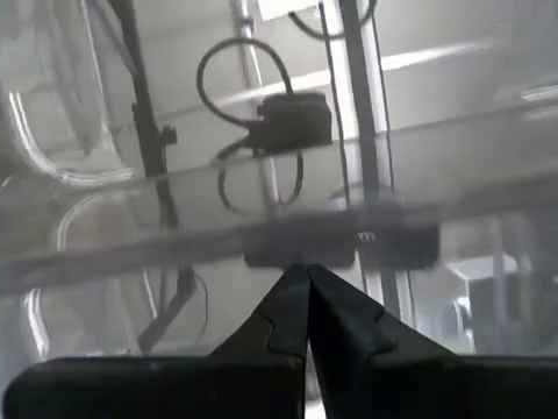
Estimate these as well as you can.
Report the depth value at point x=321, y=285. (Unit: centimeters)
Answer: 8.8
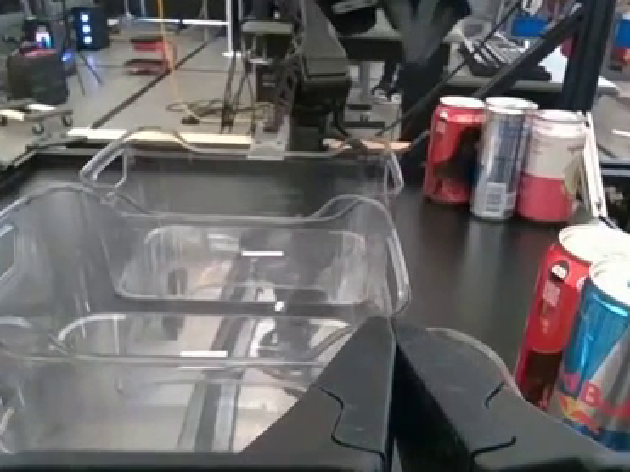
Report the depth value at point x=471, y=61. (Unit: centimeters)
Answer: 117.2
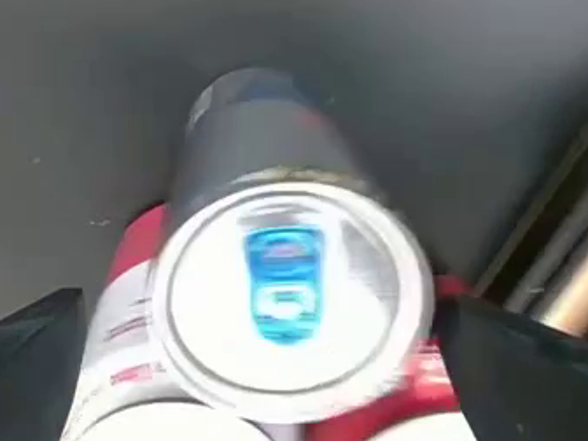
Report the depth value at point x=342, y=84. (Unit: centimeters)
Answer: 22.5
